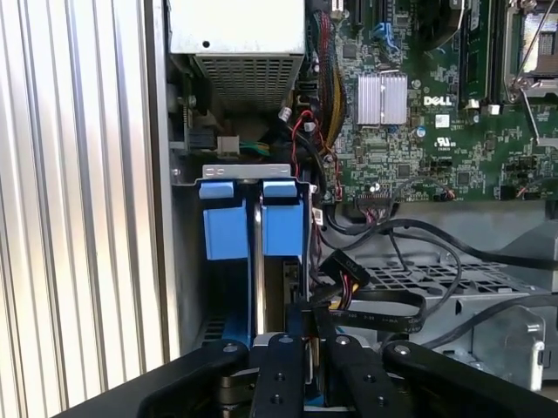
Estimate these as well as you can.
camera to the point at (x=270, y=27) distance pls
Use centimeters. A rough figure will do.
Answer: 16
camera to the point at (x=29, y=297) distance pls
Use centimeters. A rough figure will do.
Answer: 32
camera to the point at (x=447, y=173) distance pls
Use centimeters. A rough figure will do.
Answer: 32
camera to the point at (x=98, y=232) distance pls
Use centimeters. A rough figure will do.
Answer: 32
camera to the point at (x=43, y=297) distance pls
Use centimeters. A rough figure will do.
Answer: 32
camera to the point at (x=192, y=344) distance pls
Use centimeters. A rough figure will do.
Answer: 22
